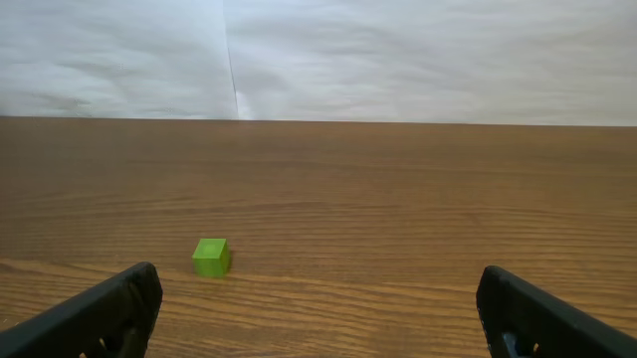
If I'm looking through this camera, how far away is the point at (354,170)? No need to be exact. 19 inches
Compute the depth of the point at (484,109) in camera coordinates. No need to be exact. 23 inches
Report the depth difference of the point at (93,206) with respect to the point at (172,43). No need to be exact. -7 inches
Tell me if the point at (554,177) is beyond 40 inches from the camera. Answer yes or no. no
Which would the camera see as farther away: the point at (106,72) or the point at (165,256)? the point at (106,72)
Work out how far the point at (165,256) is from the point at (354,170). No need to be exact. 11 inches
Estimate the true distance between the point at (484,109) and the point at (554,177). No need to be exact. 8 inches
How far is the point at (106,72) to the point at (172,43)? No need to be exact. 6 inches
